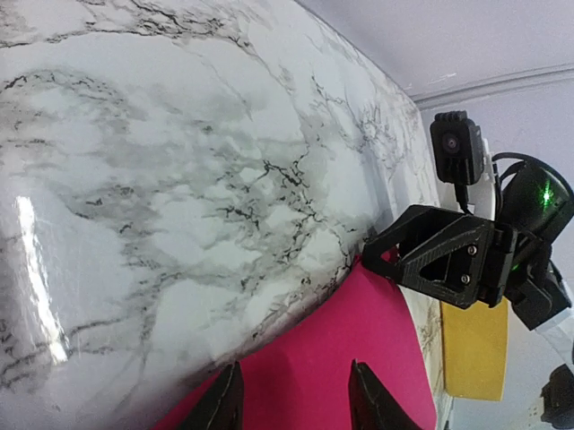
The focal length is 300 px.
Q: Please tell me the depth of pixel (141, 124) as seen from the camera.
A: The range from the camera to pixel (141, 124) is 0.088 metres.
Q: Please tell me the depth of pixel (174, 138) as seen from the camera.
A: The range from the camera to pixel (174, 138) is 0.098 metres.
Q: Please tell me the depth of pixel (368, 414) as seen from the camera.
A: The range from the camera to pixel (368, 414) is 0.070 metres.
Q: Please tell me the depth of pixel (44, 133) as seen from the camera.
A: The range from the camera to pixel (44, 133) is 0.061 metres.
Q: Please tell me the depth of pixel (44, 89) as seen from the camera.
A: The range from the camera to pixel (44, 89) is 0.060 metres.
